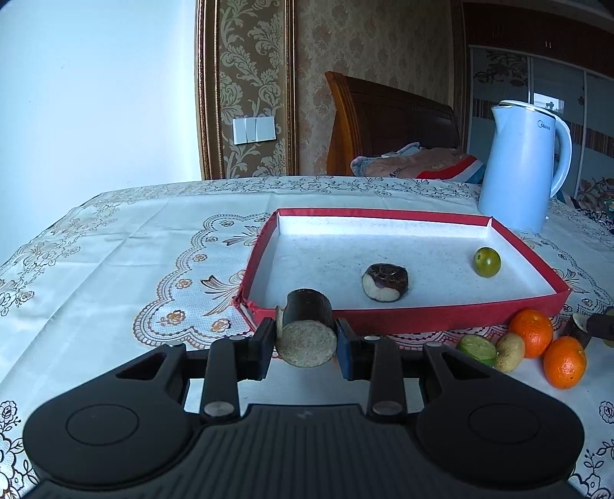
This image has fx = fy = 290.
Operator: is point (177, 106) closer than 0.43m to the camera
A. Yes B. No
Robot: B.
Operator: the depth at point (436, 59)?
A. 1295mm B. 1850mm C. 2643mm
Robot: B.
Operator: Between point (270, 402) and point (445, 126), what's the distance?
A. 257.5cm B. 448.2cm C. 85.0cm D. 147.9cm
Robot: A.
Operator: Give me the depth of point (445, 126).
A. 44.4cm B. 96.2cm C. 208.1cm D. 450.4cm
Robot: C.
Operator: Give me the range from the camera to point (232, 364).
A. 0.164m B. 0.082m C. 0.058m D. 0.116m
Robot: B.
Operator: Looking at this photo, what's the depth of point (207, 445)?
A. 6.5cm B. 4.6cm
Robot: B.
